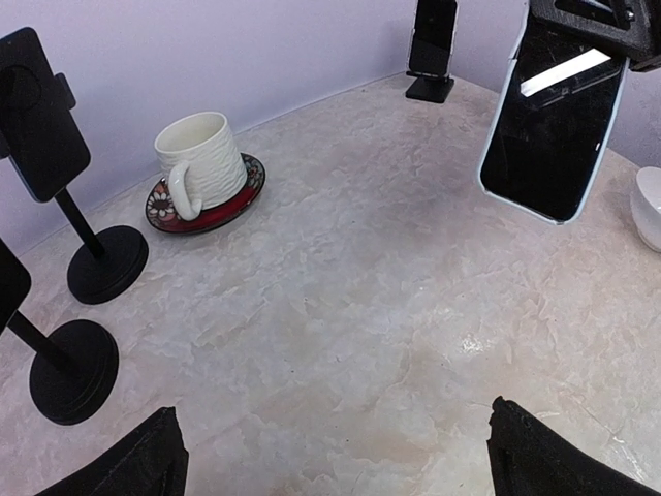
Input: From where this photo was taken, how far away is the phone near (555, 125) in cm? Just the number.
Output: 18.6
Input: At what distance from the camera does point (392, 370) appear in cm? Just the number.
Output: 27.1
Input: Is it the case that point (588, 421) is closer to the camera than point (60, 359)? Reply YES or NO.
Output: YES.
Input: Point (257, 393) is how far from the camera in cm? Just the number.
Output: 26.8
